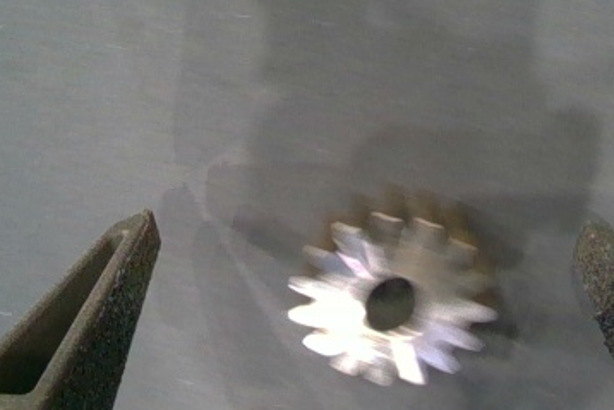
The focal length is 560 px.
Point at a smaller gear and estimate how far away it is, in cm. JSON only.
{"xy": [391, 302], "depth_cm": 12.7}
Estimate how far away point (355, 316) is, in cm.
12.7
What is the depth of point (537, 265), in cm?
14.5
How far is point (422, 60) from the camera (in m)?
0.129
